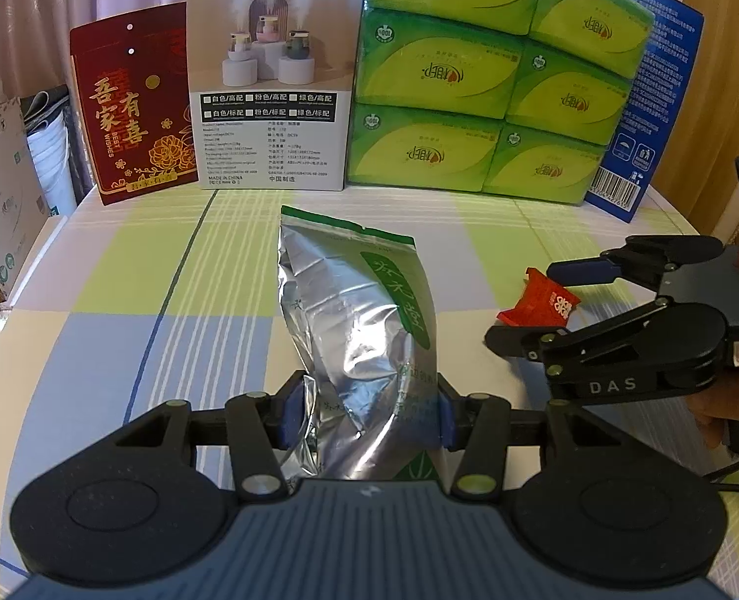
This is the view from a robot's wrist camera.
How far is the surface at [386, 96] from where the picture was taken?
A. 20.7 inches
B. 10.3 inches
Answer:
B.
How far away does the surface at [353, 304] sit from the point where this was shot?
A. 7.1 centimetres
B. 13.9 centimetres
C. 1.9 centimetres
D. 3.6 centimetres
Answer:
B.
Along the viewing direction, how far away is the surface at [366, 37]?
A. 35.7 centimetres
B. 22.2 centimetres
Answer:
B.
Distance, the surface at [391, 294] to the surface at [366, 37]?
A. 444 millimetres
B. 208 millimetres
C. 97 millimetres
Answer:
B.
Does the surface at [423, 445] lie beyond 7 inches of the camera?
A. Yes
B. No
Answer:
B.
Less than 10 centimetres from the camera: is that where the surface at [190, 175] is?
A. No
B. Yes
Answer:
A.
